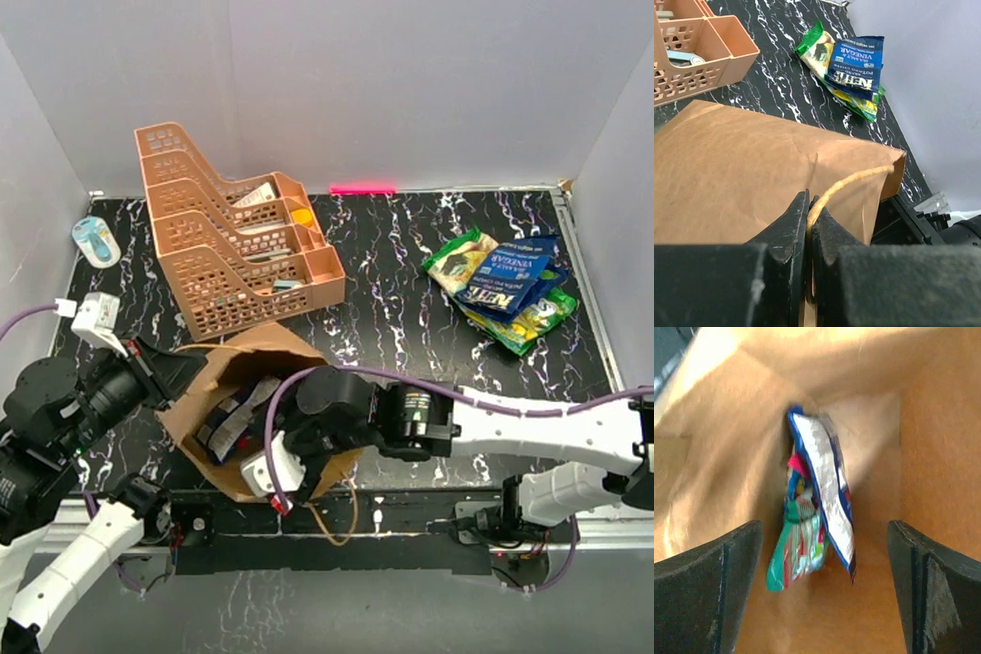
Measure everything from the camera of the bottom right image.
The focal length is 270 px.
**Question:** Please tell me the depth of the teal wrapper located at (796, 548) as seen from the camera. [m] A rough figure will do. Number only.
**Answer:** 0.29

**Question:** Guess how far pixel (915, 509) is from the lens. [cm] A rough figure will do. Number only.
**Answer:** 32

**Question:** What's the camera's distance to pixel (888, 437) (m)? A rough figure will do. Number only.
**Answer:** 0.37

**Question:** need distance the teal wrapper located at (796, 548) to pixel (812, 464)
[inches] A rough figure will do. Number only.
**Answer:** 4

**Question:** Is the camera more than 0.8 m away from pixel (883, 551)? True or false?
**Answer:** False.

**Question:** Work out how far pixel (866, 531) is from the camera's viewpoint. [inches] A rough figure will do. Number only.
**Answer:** 15

